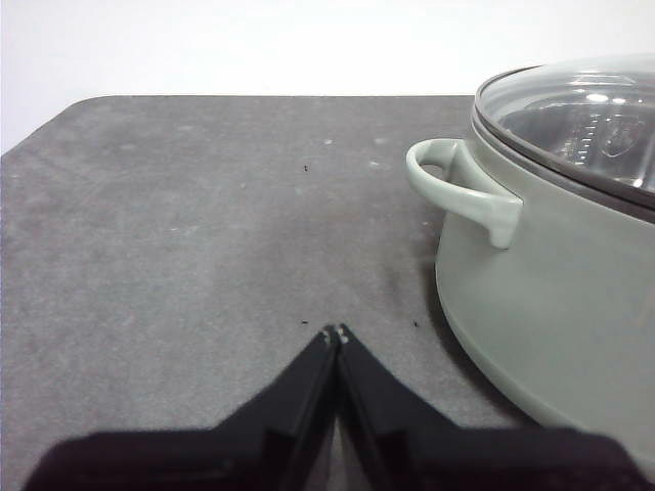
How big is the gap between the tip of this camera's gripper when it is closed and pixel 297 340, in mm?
164

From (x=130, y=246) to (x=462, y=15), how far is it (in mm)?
591

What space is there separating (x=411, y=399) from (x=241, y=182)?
1.356ft

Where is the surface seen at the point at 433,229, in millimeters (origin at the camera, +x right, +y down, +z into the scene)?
(85, -14, 403)

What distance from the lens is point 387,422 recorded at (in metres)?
0.080

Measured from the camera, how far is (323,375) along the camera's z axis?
101 mm

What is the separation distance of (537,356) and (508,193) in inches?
2.96

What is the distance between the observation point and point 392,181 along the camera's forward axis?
0.483 meters

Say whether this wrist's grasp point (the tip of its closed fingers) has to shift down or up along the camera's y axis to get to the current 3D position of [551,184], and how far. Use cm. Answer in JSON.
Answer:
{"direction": "up", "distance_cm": 5.1}

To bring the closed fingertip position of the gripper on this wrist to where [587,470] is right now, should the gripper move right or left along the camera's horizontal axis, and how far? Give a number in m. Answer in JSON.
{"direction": "right", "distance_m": 0.028}

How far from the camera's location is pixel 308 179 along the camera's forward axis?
0.485 m

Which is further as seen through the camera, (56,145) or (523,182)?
(56,145)

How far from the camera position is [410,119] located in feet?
2.123

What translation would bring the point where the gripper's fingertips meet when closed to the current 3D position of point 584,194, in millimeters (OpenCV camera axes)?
(92, -46, 39)

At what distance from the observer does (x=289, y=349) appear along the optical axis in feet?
0.939

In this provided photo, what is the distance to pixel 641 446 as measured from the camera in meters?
0.191

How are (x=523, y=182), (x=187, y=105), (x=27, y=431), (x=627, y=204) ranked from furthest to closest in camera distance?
(x=187, y=105) > (x=27, y=431) > (x=523, y=182) > (x=627, y=204)

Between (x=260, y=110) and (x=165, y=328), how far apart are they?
1.461ft

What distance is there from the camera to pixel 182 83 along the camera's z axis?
28.29 inches

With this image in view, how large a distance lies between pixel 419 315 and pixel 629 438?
0.141 metres

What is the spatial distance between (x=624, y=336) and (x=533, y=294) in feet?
0.122

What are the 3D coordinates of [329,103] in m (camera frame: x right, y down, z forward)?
(-0.010, -0.215, 0.702)

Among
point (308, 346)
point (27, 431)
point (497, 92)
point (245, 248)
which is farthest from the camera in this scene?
point (245, 248)

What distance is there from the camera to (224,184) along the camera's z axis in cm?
47.0

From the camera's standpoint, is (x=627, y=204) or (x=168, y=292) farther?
(x=168, y=292)

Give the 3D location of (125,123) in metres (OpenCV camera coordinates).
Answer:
(-0.277, -0.162, 0.616)

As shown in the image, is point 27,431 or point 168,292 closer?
point 27,431
